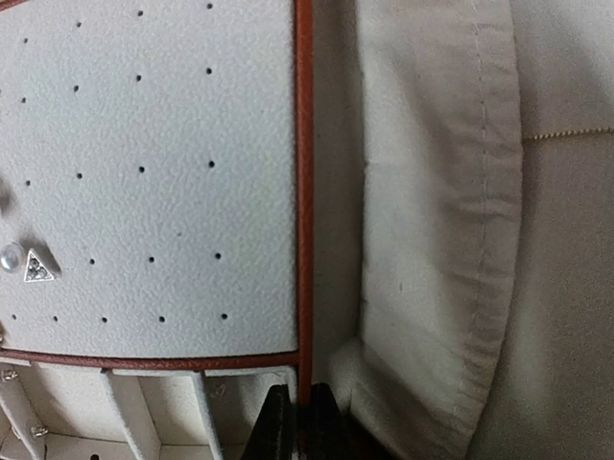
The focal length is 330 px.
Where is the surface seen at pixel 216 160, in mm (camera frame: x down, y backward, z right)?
(-13, -60, -16)

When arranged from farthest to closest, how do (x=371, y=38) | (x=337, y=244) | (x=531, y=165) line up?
(x=337, y=244), (x=371, y=38), (x=531, y=165)

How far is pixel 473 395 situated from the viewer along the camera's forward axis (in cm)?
6.5

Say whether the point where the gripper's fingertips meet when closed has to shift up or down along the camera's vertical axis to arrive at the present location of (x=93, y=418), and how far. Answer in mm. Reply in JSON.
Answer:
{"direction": "down", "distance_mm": 19}

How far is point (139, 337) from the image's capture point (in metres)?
0.07

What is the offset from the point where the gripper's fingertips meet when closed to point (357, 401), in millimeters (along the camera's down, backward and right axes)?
(13, -19, 22)

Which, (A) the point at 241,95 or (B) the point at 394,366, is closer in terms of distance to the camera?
(A) the point at 241,95

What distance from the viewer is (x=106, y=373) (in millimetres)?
70

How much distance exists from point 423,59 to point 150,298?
80mm

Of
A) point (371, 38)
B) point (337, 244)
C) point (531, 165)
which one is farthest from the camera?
point (337, 244)

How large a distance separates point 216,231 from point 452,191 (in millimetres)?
50

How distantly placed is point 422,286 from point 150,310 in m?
0.07

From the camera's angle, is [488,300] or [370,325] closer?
[488,300]

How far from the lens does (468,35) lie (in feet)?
0.17

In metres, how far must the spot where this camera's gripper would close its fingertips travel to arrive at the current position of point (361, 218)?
0.06

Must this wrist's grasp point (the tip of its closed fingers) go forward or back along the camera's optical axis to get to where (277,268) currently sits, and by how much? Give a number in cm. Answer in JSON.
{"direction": "back", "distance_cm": 2.6}

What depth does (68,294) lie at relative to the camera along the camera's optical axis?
6.3 cm

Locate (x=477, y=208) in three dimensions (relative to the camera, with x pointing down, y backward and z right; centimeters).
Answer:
(-0.5, -6.1, 3.7)

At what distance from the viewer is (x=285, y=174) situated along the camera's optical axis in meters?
0.06

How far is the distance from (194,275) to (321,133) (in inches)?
2.03

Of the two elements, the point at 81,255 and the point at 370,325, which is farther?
the point at 370,325

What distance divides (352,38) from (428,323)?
0.261ft

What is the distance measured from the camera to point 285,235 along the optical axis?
2.60 inches

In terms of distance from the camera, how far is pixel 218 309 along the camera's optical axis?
0.222 ft

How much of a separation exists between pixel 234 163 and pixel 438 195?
45mm

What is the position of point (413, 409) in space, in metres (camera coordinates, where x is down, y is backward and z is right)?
(0.054, -0.085, 0.035)

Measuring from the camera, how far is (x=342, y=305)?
0.10 meters
